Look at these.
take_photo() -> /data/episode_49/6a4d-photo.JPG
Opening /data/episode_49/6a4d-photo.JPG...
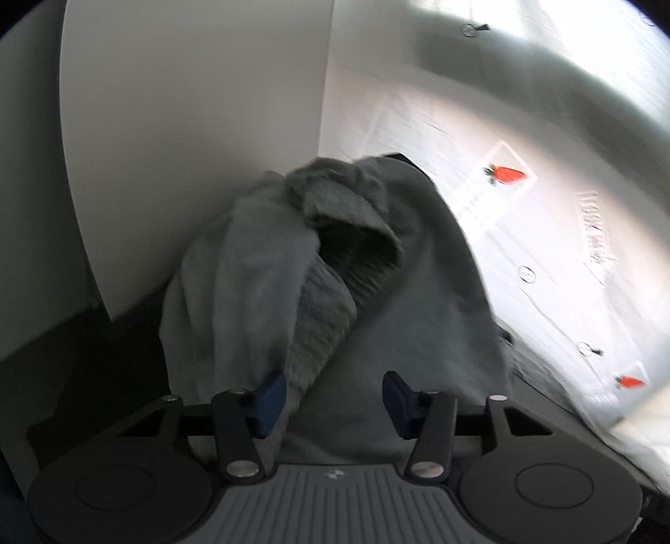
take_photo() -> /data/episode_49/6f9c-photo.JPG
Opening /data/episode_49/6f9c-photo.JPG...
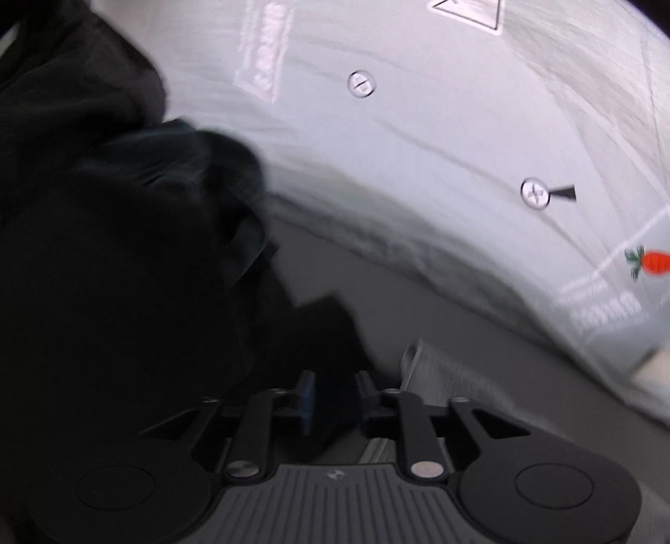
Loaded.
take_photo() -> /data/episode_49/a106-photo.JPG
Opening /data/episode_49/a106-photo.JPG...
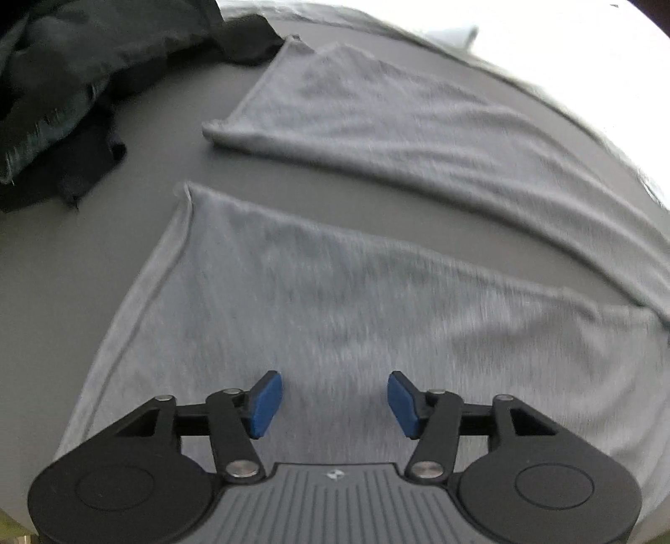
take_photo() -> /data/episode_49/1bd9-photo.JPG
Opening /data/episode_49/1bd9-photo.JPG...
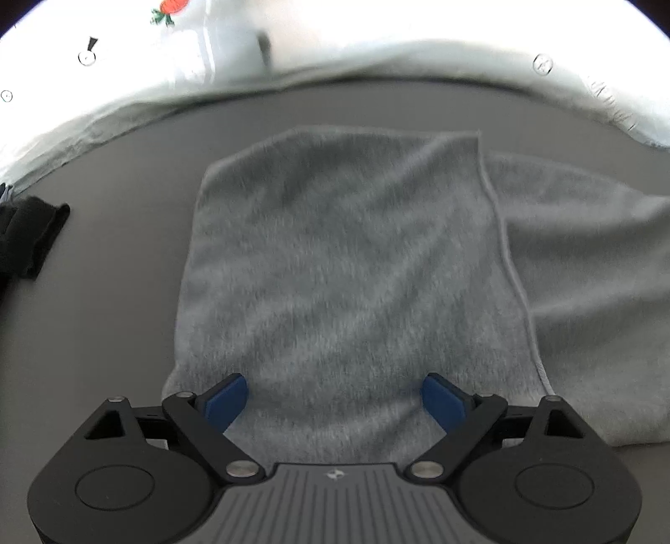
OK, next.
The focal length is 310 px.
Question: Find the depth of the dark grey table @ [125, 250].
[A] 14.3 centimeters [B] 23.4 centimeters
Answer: B

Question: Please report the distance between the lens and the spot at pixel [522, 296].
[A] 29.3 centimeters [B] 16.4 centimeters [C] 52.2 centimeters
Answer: B

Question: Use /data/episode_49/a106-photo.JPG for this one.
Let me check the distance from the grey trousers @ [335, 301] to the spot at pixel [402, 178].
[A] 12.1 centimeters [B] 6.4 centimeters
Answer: A

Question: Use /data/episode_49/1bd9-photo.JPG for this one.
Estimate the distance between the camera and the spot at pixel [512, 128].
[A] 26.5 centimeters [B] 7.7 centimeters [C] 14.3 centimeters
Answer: A

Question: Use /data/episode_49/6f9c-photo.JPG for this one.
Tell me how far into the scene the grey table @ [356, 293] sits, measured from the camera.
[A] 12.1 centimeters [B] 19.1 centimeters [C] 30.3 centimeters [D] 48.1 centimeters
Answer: C

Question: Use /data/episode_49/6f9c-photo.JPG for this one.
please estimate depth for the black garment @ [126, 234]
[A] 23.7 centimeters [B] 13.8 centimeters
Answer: B

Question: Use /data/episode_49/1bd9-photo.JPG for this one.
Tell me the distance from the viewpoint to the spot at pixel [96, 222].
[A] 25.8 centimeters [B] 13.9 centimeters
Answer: A

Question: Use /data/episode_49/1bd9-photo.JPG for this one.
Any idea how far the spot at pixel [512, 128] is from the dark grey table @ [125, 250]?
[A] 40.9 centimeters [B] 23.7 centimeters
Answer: A

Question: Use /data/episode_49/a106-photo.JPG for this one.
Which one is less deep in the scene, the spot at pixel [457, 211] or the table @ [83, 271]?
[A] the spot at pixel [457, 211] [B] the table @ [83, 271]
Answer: B

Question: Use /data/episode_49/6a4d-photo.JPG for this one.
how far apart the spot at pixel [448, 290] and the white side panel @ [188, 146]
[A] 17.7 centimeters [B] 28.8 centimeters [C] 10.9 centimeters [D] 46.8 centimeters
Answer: B

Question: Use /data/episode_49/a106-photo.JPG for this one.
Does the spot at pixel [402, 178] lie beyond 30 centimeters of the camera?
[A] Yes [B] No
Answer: B

